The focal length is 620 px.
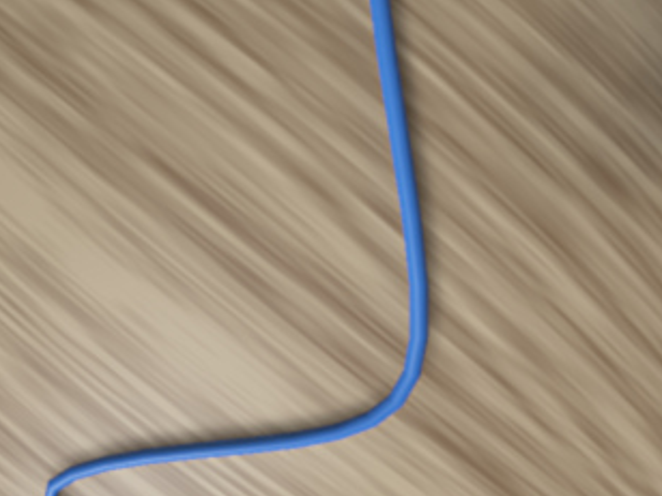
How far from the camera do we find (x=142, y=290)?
18.2cm

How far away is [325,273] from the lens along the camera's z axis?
0.577 ft

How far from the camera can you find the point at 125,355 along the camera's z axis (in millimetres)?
187

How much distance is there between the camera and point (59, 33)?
6.67 inches

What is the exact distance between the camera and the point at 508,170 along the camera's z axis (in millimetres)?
166

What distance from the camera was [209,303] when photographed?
18.1 centimetres

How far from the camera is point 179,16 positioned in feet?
0.544

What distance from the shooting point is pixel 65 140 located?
175mm
